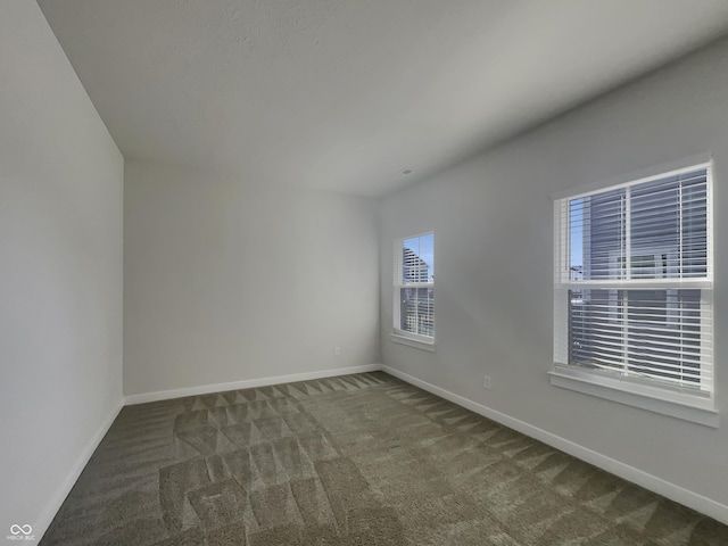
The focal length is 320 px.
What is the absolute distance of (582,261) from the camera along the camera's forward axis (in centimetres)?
248

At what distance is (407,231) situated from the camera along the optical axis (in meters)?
4.40

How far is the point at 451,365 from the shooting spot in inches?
142

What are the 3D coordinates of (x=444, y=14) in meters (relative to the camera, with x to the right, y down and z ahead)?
(0.40, -1.30, 1.62)

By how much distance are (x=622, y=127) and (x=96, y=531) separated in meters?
3.96

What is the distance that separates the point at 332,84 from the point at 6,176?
5.80 feet

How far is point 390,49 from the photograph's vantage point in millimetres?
1867

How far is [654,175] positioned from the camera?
2.04m

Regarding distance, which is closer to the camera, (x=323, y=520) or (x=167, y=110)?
(x=323, y=520)

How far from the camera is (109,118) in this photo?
2654mm

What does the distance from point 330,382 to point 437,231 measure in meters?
2.38

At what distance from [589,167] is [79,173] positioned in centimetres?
359

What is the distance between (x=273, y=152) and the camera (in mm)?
3340

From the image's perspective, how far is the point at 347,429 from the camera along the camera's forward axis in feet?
9.45

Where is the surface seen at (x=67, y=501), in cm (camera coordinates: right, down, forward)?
(-175, 135, 191)

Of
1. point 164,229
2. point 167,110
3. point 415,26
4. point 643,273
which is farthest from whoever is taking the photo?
point 164,229

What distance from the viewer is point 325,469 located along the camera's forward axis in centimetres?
224

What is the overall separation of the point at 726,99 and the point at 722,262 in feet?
2.91

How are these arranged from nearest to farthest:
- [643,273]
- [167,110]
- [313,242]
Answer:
[643,273], [167,110], [313,242]

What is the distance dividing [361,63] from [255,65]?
0.66 meters

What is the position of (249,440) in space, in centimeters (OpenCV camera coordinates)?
(-94, 138, 267)

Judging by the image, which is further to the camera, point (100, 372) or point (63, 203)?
point (100, 372)

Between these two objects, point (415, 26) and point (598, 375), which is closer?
point (415, 26)
